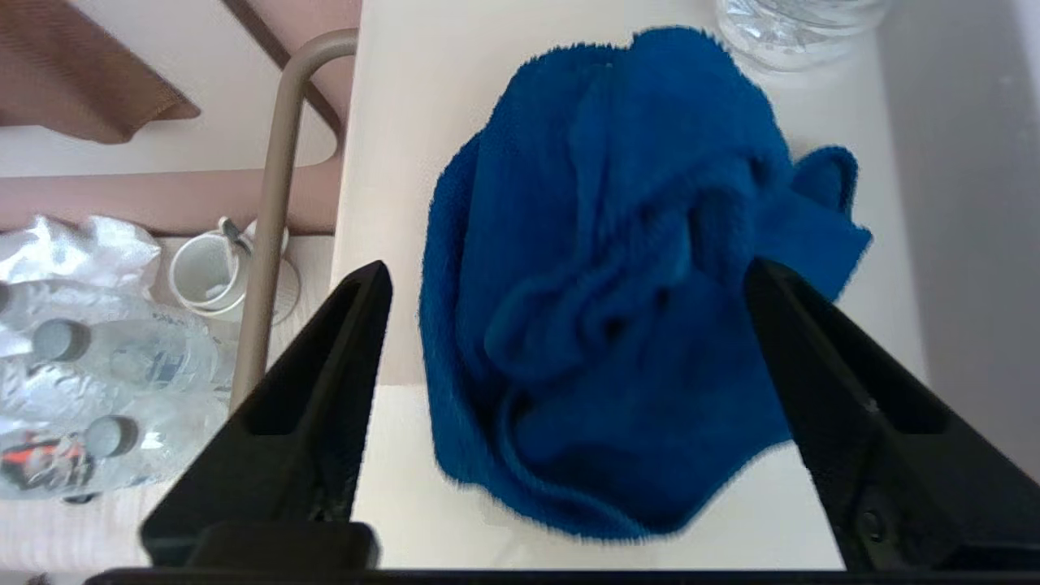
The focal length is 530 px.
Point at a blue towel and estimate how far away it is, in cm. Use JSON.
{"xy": [622, 188], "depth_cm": 12.3}
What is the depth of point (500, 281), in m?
0.16
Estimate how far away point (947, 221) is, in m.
0.17
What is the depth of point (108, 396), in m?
0.46
